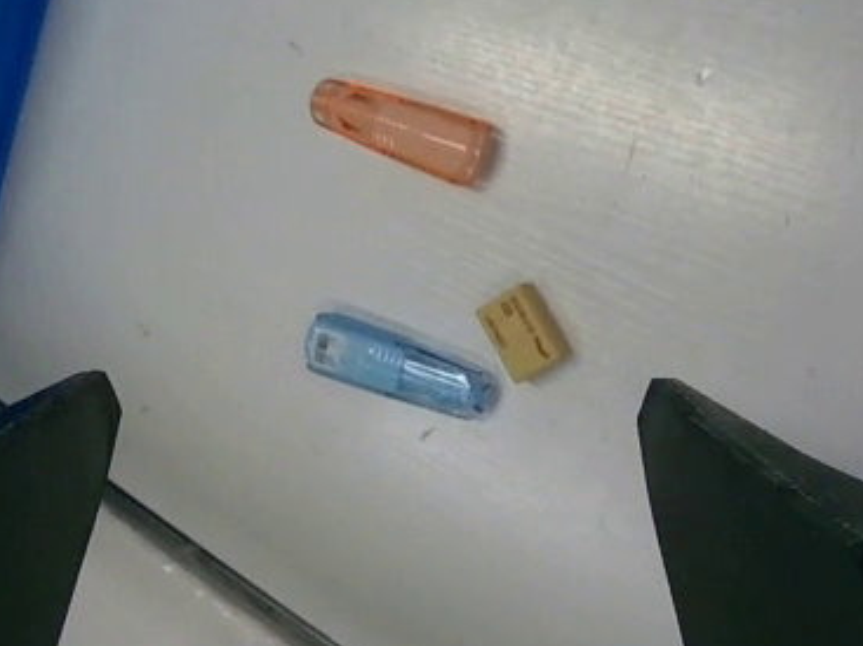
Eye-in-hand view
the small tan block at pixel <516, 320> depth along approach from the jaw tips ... 131 mm
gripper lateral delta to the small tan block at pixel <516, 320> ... Right by 45 mm
